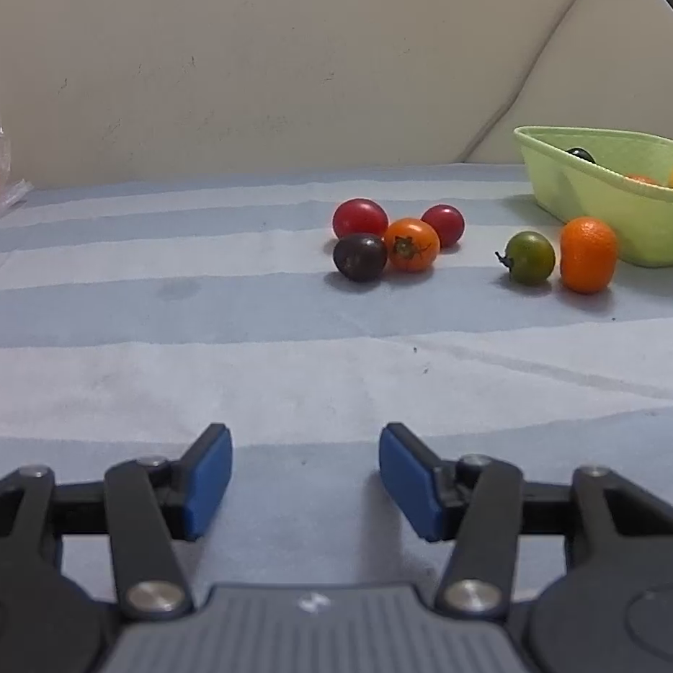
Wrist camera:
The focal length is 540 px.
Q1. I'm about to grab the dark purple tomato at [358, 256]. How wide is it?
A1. approx. 2.6 cm

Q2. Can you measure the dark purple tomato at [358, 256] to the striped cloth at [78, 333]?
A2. approx. 13.8 cm

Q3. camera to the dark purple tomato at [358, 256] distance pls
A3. approx. 25.8 cm

